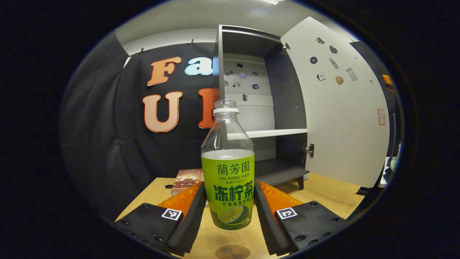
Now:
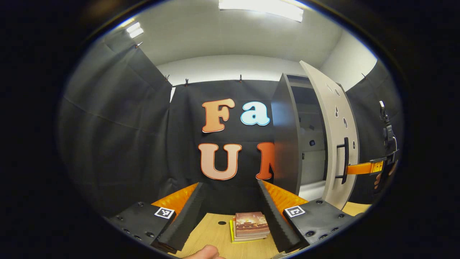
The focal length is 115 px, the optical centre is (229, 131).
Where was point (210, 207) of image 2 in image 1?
[156, 167]
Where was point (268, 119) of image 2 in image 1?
[211, 70]
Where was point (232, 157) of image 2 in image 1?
[173, 104]
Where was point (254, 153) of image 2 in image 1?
[195, 99]
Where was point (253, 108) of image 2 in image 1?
[198, 62]
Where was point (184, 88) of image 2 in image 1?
[138, 55]
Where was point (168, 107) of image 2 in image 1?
[121, 71]
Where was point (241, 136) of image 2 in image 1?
[183, 85]
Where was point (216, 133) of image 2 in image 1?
[160, 85]
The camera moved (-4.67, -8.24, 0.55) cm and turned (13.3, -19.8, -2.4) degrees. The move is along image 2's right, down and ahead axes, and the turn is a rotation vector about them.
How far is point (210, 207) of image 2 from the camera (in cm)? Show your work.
Same point in image 1: (156, 167)
Lens distortion: too large to triangulate
Estimated depth ≈ 25.6 cm
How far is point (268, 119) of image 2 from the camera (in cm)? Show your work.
Same point in image 1: (211, 70)
Lens distortion: too large to triangulate
Estimated depth ≈ 29.4 cm
